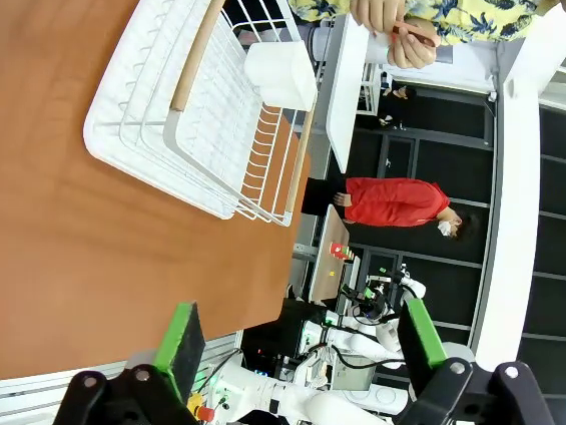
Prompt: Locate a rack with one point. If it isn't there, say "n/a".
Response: [216, 102]

